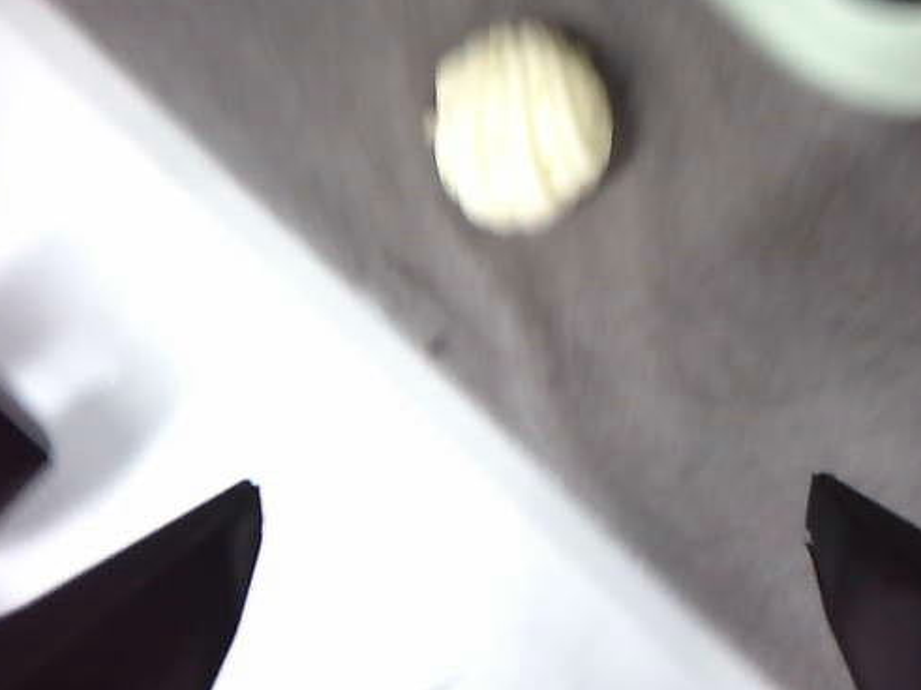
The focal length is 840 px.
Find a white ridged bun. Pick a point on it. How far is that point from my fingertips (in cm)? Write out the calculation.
Where the fingertips would meet: pixel (541, 506), depth ≈ 12.3 cm
White ridged bun: pixel (522, 128), depth ≈ 23.9 cm
Forward = object depth - fingertip depth = 23.9 - 12.3 = 11.6 cm
Right of the fingertips ≈ -0.4 cm
Down from the fingertips ≈ -7.9 cm
Total distance = √(forward² + right² + down²) = √(11.6² + (-0.4)² + (-7.9)²) = 14.0 cm
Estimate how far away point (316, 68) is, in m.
0.271
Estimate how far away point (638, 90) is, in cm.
26.0
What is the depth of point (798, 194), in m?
0.258
